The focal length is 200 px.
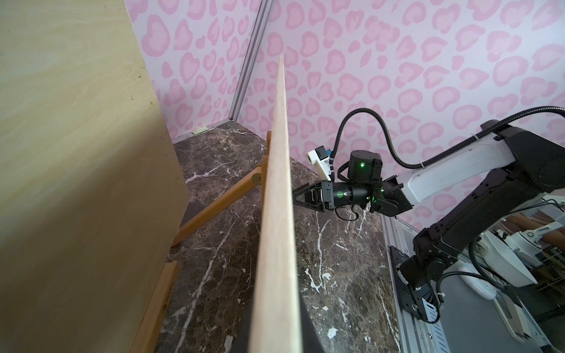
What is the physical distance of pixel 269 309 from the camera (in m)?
0.060

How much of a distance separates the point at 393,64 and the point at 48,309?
0.857 m

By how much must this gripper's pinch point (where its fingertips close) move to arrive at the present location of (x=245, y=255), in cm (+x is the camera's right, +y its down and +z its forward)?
(-6.3, 10.5, 31.6)

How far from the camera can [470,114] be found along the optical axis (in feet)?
2.074

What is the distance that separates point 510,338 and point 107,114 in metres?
1.028

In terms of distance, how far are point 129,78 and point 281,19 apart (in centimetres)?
68.5

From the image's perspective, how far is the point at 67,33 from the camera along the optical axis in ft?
0.433

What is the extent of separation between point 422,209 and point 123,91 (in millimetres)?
966

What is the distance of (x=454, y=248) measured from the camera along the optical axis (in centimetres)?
44.3

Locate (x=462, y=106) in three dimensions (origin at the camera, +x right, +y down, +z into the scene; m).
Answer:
(0.597, -0.207, 0.631)

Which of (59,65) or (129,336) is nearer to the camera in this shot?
(59,65)

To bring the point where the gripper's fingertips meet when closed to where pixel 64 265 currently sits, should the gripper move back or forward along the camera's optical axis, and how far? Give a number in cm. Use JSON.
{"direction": "forward", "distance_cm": 4.3}

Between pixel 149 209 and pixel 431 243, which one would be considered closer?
pixel 149 209

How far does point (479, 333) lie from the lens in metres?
0.526

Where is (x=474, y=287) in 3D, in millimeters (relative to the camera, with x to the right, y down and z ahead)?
(651, 342, 647)

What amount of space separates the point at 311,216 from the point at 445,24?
650 mm

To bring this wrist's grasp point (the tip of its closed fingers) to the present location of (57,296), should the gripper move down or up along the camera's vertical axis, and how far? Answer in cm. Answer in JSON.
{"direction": "down", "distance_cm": 2.7}

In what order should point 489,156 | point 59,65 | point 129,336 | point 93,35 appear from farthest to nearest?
point 489,156 → point 129,336 → point 93,35 → point 59,65

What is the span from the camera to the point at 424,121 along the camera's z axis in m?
0.680

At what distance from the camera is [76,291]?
0.148m

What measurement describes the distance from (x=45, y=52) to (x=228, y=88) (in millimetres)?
688

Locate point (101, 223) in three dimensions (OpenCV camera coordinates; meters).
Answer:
(-0.148, 0.038, 0.167)

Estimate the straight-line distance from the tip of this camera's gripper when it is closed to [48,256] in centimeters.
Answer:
15.1

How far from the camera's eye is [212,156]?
603 mm

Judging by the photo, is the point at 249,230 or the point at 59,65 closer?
the point at 59,65

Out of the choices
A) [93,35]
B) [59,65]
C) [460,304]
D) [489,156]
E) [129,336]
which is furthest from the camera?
[460,304]

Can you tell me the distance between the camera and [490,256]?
33.31 inches
